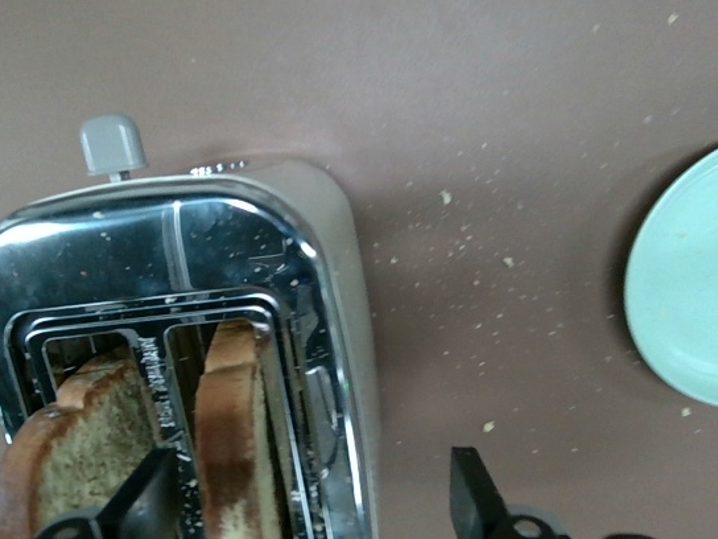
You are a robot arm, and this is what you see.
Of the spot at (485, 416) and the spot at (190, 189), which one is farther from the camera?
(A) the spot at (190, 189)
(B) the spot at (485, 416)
B
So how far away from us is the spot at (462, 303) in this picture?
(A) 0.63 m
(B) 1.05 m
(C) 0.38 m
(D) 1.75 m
C
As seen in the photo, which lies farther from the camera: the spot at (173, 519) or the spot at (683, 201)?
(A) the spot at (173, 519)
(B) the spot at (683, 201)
B
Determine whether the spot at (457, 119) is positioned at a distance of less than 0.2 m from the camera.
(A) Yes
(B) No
B
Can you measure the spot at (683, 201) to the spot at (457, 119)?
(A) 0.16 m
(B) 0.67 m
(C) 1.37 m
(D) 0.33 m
A
